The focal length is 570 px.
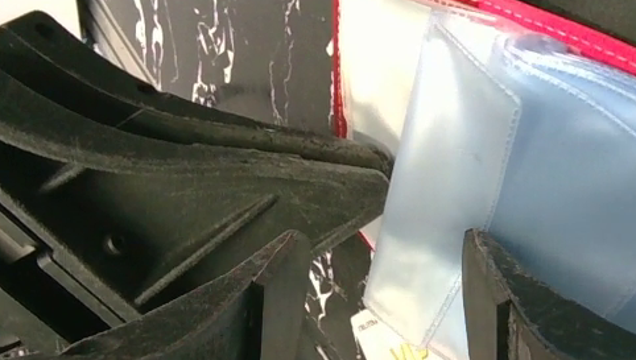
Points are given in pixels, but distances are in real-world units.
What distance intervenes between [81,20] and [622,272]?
591 millimetres

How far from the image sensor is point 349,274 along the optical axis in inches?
9.31

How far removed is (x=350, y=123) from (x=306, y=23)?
5.7 cm

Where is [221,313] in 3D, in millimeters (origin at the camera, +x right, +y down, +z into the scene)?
(-14, 20, 91)

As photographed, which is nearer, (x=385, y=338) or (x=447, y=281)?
(x=447, y=281)

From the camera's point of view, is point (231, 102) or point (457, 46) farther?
point (231, 102)

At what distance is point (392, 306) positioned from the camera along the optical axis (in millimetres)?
173

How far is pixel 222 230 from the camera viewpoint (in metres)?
0.17

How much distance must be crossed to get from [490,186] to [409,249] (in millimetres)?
36

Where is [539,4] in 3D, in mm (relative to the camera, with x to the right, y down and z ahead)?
(50, -39, 122)

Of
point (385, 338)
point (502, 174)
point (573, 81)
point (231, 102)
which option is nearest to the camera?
point (573, 81)

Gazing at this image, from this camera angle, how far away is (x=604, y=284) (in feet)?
0.37

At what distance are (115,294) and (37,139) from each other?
46mm

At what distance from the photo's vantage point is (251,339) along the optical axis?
97 millimetres

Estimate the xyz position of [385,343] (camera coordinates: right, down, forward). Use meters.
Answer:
(0.027, 0.064, 0.222)

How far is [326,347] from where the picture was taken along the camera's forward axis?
0.29 meters

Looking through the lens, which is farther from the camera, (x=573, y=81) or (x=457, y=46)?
(x=457, y=46)

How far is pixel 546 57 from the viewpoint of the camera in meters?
0.11

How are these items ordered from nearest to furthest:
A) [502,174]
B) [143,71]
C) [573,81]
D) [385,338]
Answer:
[573,81] → [502,174] → [385,338] → [143,71]

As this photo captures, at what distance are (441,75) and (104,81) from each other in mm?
103

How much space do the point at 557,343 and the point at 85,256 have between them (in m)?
0.13

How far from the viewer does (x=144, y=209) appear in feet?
0.55

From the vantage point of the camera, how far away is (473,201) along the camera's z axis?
0.465ft
